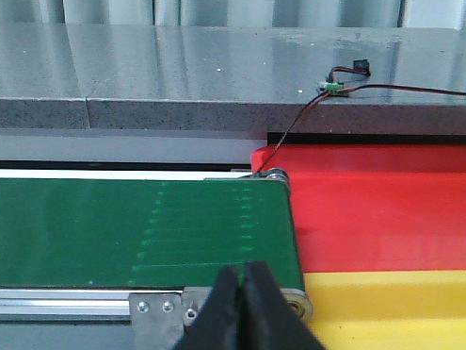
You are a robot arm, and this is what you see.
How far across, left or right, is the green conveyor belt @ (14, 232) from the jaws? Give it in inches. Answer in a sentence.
I need to move sideways to line up with the green conveyor belt @ (14, 232), and the move is 6.8in to the left.
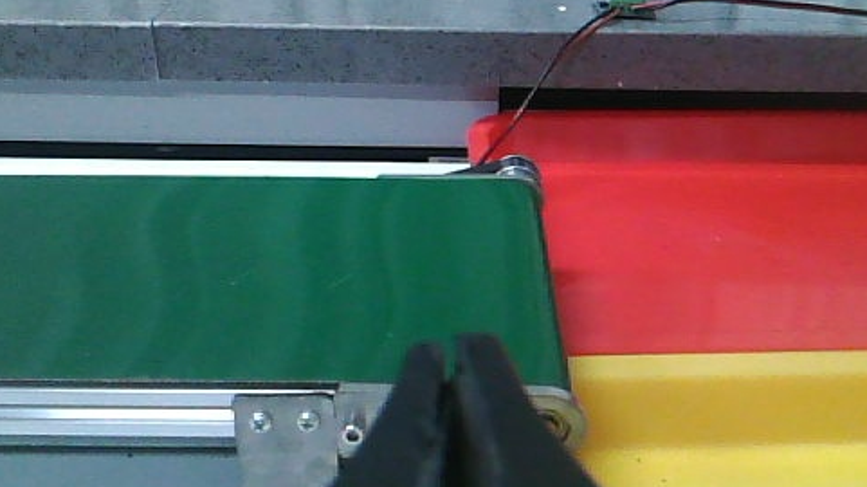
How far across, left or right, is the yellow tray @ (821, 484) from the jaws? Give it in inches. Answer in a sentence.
I need to move sideways to line up with the yellow tray @ (821, 484), and the move is 5.5in to the right.
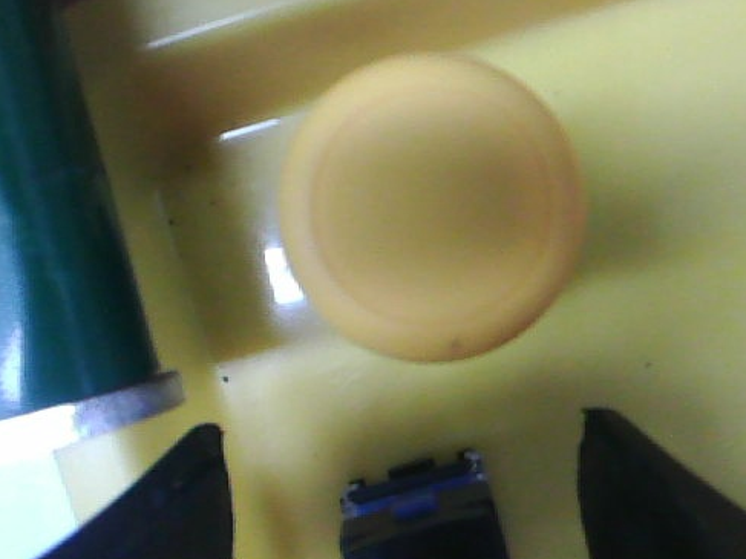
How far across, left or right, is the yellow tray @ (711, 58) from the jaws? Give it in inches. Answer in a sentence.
I need to move sideways to line up with the yellow tray @ (711, 58), and the move is 2.6in to the right.
